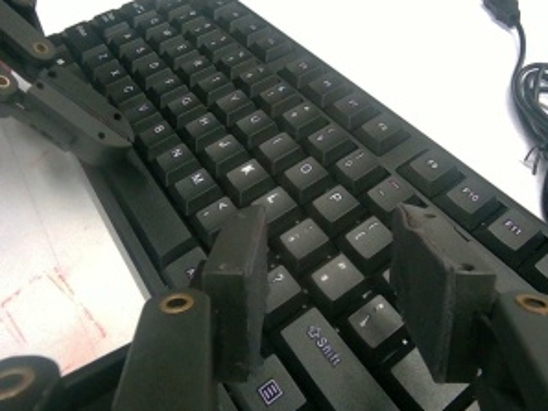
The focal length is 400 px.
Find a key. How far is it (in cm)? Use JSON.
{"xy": [358, 408], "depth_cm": 11.1}
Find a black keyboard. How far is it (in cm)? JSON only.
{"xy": [264, 133], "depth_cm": 17.6}
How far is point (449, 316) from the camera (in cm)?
7.1
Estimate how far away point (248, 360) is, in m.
0.075
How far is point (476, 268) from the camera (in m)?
0.070
